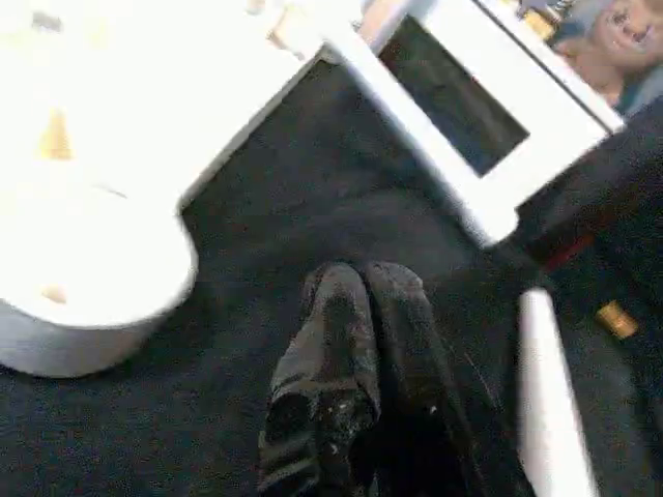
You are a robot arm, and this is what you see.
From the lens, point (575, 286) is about 25 inches away.
